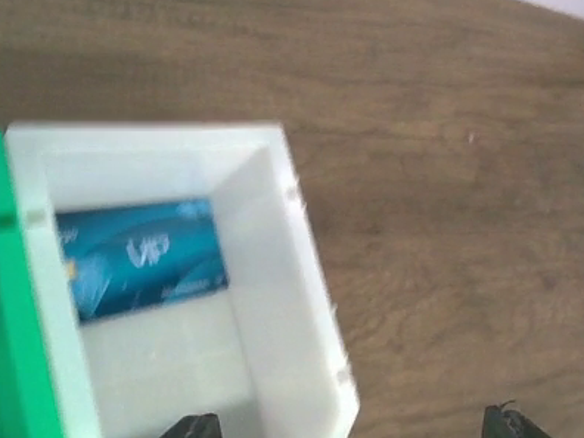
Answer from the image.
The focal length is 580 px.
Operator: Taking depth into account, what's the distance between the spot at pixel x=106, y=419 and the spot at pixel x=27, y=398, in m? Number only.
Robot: 0.090
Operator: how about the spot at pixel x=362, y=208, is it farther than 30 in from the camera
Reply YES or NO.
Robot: NO
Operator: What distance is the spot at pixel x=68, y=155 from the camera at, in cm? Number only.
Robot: 23.7
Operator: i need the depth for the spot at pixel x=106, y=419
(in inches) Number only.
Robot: 11.0
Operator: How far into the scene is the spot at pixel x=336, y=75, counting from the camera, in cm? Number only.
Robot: 43.0
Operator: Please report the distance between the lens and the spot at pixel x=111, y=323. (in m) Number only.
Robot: 0.294
